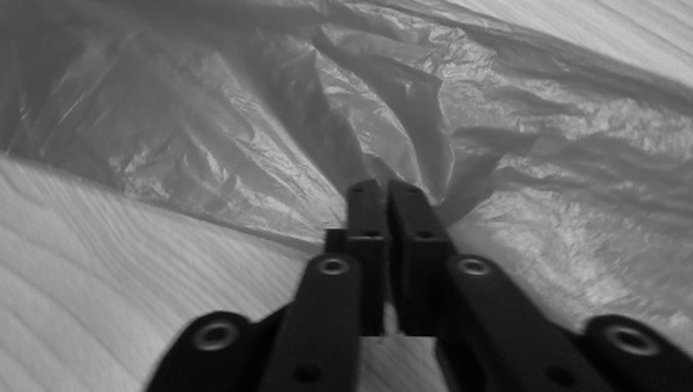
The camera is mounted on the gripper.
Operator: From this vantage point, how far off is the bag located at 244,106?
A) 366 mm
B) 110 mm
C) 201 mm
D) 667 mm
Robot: B
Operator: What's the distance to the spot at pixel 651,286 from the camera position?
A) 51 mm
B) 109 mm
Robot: B
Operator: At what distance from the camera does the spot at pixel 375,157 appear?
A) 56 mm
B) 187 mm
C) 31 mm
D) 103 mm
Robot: D
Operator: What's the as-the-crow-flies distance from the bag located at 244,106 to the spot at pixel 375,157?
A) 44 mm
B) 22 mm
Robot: A
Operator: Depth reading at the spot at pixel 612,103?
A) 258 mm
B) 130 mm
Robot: B
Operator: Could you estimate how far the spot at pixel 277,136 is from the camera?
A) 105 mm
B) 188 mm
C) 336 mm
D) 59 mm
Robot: A
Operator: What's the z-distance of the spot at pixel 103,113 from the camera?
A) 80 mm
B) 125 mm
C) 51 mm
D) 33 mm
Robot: B
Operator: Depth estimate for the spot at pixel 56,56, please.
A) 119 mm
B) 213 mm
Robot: A
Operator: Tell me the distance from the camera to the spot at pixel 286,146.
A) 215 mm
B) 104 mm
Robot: B
